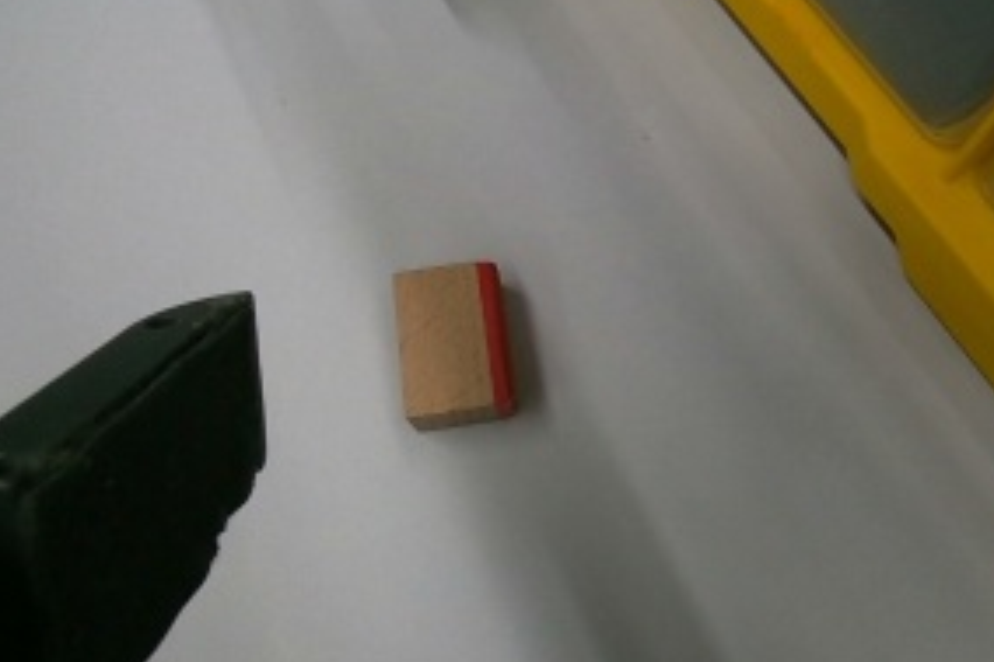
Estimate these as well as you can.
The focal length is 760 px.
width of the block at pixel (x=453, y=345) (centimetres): 2.5
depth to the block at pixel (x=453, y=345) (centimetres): 17.3
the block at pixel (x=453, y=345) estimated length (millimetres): 37
